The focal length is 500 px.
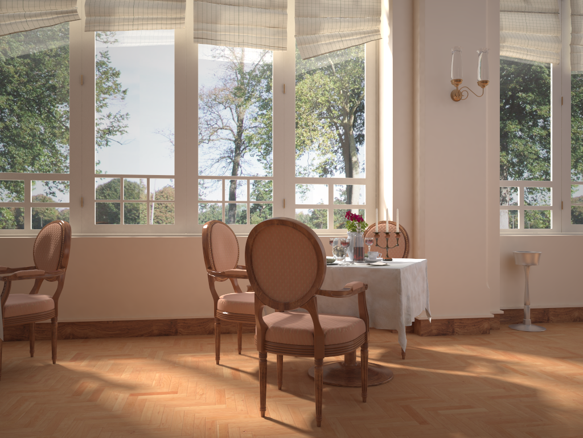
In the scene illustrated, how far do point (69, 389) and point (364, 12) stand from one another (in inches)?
142

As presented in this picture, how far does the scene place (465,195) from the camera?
413cm

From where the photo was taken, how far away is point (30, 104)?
13.4 ft

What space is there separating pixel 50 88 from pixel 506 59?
13.3 ft

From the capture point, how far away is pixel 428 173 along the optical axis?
4.08 metres

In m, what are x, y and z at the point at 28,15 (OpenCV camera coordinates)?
(-2.01, -1.60, 3.86)

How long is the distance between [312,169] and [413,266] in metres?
1.83

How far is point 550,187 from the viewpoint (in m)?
4.81

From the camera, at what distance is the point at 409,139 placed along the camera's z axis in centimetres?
421

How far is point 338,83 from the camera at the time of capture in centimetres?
448

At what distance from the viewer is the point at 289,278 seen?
88.1 inches

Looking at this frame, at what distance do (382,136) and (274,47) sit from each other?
47.1 inches

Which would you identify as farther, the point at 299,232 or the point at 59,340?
the point at 59,340

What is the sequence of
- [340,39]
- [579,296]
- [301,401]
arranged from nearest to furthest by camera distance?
1. [301,401]
2. [340,39]
3. [579,296]

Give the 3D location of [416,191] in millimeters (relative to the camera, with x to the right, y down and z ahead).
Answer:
(1027, -278, 4151)

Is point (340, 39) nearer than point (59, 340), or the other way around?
point (59, 340)

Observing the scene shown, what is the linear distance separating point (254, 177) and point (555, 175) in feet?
9.45

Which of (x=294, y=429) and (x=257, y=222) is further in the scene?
(x=257, y=222)

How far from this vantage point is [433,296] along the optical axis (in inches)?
161

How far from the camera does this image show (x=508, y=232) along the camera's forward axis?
15.5 ft

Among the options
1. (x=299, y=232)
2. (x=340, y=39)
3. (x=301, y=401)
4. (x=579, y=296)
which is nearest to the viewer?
(x=299, y=232)

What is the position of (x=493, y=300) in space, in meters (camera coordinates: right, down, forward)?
(1.74, 0.65, 4.33)

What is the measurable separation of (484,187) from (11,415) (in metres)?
3.61
